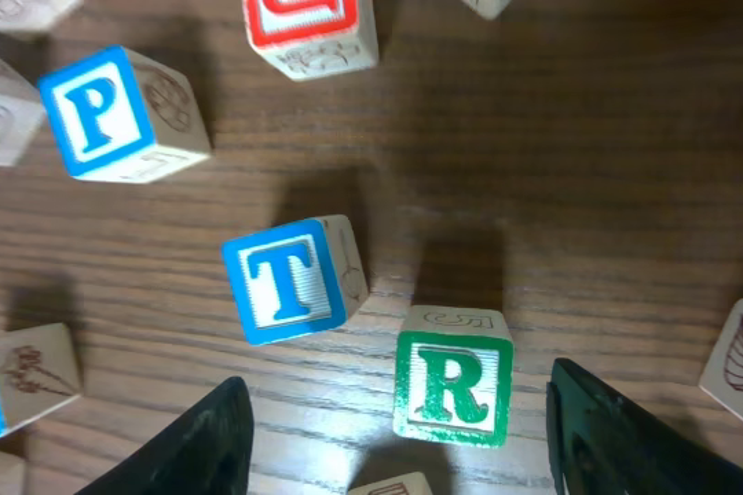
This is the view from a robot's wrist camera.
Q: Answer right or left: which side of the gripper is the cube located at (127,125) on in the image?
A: left
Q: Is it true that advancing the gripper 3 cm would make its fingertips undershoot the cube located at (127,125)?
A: Yes.
